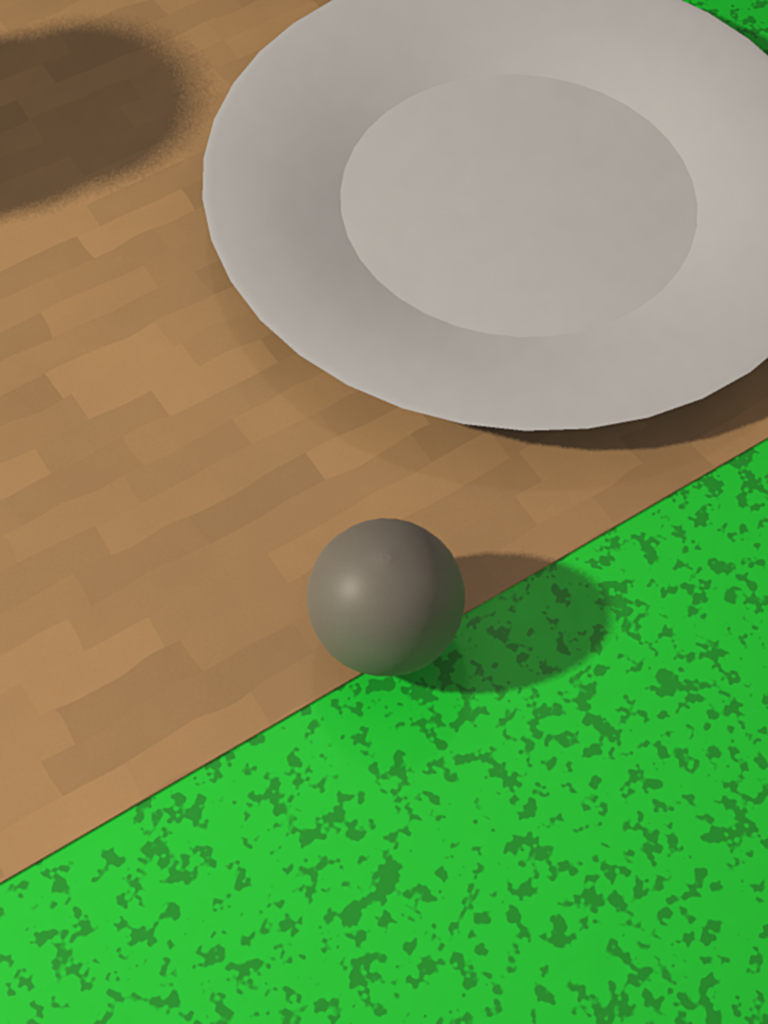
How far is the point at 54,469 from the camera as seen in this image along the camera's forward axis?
43.9 centimetres

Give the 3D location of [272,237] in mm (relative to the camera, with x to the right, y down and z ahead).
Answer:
(-36, -89, 472)

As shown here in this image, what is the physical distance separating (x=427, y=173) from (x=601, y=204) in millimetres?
61

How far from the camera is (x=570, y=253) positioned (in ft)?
1.577

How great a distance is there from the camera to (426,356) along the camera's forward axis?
448 mm

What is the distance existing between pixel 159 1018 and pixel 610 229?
0.287m

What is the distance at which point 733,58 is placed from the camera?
1.689ft

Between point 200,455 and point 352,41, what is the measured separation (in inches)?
6.99

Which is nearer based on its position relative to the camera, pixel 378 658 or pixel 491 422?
pixel 378 658

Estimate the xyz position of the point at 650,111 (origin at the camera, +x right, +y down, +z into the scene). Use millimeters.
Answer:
(95, -142, 515)

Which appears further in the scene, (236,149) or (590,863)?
(236,149)

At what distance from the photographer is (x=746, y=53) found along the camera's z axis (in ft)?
1.688

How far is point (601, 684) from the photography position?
403mm

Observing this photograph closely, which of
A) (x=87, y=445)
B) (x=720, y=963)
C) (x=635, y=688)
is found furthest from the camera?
(x=87, y=445)

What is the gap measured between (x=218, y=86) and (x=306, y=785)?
0.888 feet

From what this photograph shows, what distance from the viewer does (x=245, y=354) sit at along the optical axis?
1.517 ft

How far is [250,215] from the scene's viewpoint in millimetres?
475
